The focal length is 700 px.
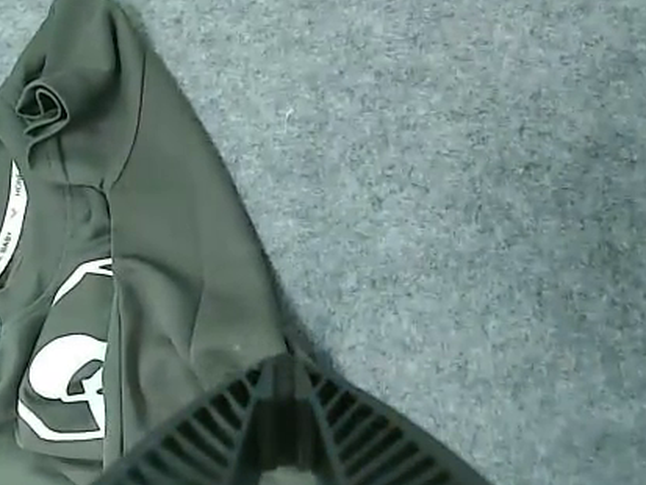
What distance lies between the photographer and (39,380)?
1.050ft

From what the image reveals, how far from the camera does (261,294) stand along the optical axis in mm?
319

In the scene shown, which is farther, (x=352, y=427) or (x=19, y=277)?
(x=19, y=277)

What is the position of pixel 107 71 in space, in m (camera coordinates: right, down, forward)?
(-0.108, -0.086, 0.359)

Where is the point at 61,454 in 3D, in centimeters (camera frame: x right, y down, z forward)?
(-11.6, 9.4, 31.5)

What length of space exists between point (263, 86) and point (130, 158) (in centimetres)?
7.5

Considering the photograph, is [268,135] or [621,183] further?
[268,135]

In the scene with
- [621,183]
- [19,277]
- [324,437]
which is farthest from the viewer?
[19,277]

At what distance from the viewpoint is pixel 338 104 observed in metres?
0.346

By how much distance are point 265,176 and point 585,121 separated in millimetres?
152

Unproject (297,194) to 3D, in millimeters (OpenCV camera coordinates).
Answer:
(-12, -23, 339)

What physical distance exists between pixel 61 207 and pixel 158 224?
2.05 inches

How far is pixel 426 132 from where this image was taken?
0.335 meters

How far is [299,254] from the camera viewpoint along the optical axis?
332 millimetres

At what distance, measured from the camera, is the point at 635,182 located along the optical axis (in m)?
0.313

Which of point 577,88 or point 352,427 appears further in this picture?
point 577,88

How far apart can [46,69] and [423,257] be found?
214 mm

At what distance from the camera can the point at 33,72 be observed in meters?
0.368

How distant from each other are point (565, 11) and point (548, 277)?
129 millimetres

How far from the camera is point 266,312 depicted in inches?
12.35

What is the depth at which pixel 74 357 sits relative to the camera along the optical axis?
1.064ft

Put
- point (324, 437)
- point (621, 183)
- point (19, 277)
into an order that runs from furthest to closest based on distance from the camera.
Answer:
point (19, 277), point (621, 183), point (324, 437)

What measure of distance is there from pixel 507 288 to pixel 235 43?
18.4 centimetres
